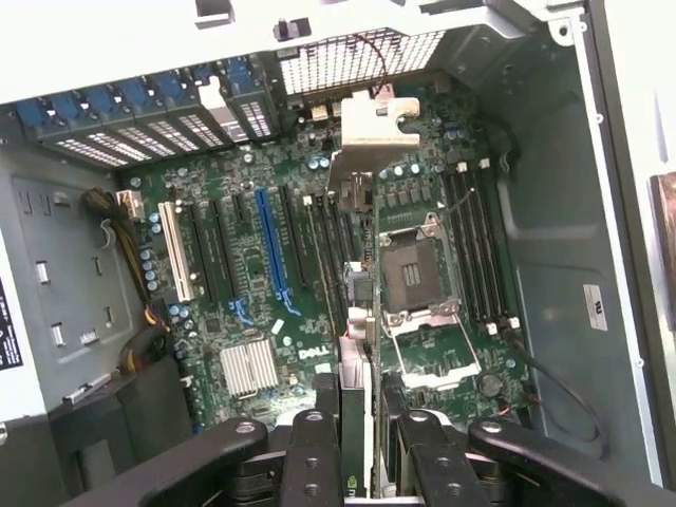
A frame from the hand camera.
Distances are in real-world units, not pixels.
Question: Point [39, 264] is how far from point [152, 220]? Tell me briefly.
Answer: 11.9cm

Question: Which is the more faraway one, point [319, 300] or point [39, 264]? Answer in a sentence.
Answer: Point [319, 300] sits farther back.

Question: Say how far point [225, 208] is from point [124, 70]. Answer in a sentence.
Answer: My estimate is 16.1cm.

